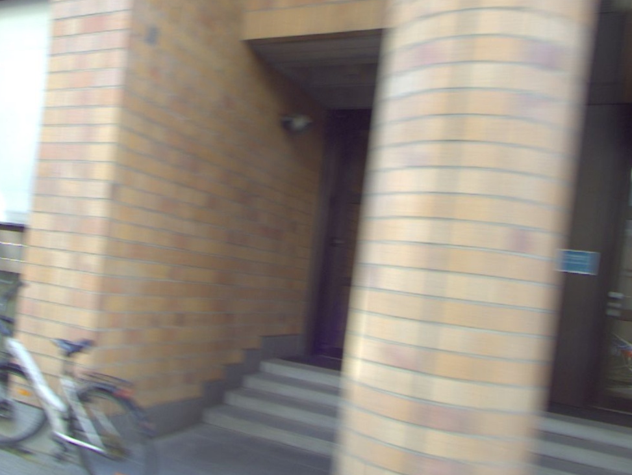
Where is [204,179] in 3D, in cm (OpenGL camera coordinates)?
(-95, 47, -546)

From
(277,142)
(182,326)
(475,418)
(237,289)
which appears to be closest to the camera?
(475,418)

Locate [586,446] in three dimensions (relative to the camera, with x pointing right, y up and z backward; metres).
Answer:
(2.15, -1.63, -5.53)

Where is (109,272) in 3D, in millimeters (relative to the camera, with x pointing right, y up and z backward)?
(-1452, -233, -4340)

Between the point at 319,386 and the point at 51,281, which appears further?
the point at 319,386

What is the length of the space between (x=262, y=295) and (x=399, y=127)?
3.43 m

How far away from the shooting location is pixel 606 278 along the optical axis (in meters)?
6.83

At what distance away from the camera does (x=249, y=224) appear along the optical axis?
632 cm

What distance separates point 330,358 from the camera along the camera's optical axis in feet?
25.6

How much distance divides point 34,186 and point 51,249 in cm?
50

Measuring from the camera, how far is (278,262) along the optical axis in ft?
23.0

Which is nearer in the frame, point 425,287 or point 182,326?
point 425,287

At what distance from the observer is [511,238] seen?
335 centimetres

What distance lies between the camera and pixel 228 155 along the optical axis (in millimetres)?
5817

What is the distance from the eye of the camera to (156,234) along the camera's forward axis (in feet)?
15.9

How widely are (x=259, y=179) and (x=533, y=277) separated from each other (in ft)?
11.5

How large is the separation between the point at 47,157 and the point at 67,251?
71cm

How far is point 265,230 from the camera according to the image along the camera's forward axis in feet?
21.8

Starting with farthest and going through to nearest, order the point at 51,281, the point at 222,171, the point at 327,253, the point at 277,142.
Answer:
the point at 327,253 > the point at 277,142 > the point at 222,171 > the point at 51,281

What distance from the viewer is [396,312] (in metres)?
3.41

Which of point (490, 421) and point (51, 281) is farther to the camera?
point (51, 281)

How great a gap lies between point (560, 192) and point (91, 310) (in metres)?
2.93

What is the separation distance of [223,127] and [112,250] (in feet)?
5.88
